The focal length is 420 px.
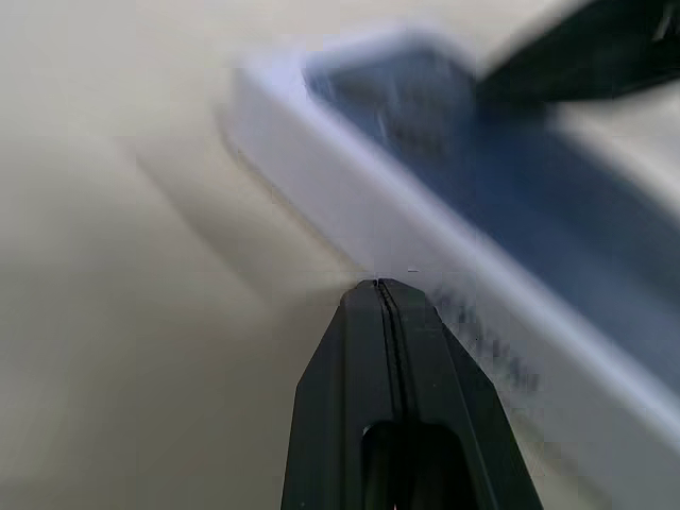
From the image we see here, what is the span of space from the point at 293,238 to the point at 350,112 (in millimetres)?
34

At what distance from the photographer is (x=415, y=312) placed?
7.4 cm

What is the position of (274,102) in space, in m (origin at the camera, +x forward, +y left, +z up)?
(0.093, 0.014, 0.035)

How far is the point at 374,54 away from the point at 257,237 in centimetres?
6.6

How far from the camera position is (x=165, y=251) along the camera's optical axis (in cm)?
9.2

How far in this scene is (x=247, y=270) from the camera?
0.098 meters

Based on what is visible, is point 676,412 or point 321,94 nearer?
point 676,412

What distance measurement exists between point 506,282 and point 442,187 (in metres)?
0.029

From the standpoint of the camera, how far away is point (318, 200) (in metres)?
0.096

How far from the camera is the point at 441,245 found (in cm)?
8.4

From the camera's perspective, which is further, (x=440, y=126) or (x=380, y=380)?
(x=440, y=126)

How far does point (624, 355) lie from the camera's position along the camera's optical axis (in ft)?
0.261

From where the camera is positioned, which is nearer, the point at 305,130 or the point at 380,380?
the point at 380,380

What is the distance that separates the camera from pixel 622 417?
2.99 inches

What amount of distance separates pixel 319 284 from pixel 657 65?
113 millimetres

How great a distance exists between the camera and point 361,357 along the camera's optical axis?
0.212ft

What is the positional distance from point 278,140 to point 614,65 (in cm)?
10.1

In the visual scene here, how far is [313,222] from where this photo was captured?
10.0 cm

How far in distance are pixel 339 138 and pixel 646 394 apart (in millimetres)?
76

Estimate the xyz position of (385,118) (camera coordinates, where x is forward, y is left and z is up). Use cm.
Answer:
(10.6, -1.1, 3.6)

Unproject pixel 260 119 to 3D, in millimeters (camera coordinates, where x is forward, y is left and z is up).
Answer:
(96, 18, 32)
